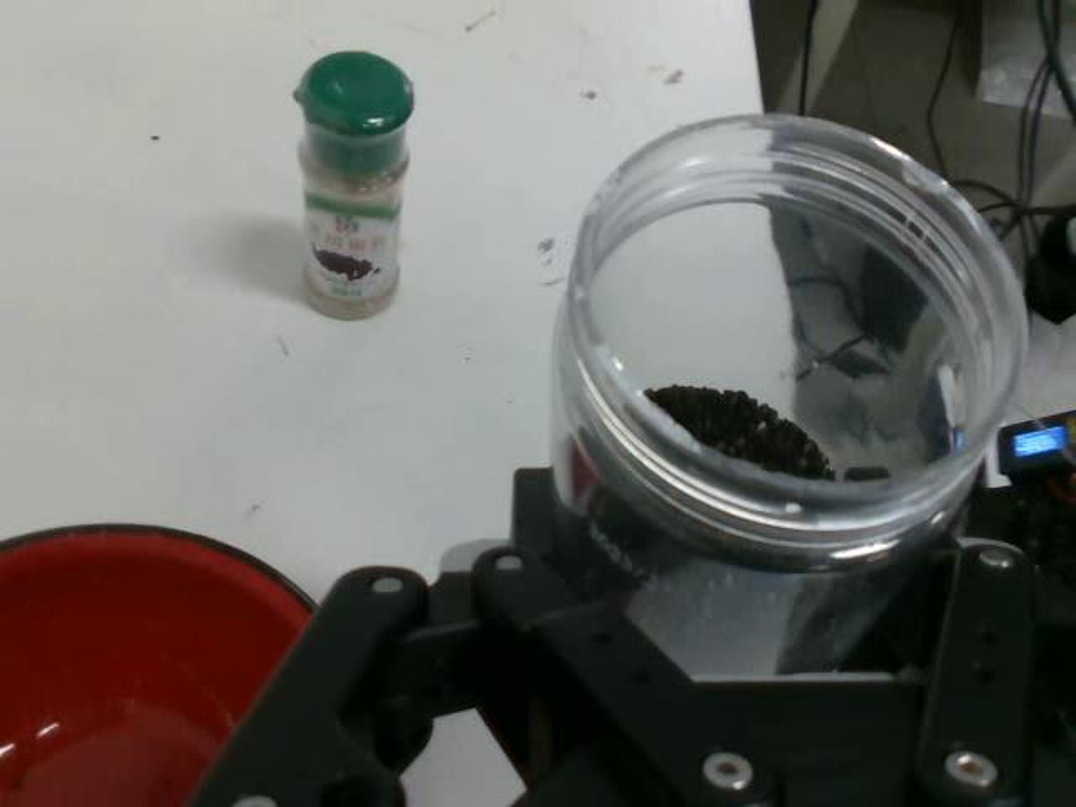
Q: To grasp the jar at [357, 100], what opening width is needed, in inches? Tell me briefly.
A: Roughly 1.3 inches.
Q: distance from camera to the red bowl, in inches? Tell me briefly.
A: 11.8 inches, roughly.
Q: camera to the jar at [357, 100] distance pls
Answer in inches. Tell me briefly.
A: Depth: 12.9 inches.
